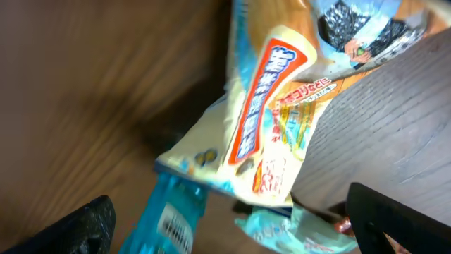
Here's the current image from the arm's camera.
Q1. In image terms, is the packet @ x=307, y=46 left of the end effector? Answer yes or no.
A1. no

Q2. Vertical misalignment, gripper frame, to the packet @ x=307, y=46: how much and which way?
A2. 6cm up

Q3. What distance is the packet @ x=307, y=46 from the camera at?
A3. 12cm

